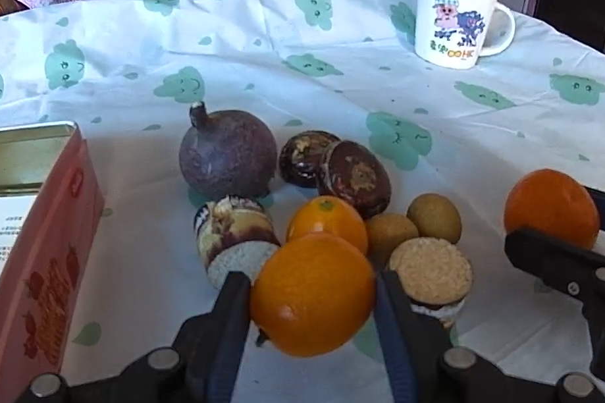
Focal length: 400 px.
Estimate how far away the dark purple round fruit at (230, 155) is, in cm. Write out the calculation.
Real size ~ 4.9 cm
Edge pixels: (180, 145), (276, 165)
Size in the image = sqrt((276 - 180)**2 + (165 - 145)**2) = 98 px
Depth = focal length * real size / size in the image = 400 * 4.9 / 98 = 20.0 cm
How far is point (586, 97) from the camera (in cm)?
33.4
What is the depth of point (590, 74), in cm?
34.9
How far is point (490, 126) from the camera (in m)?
0.304
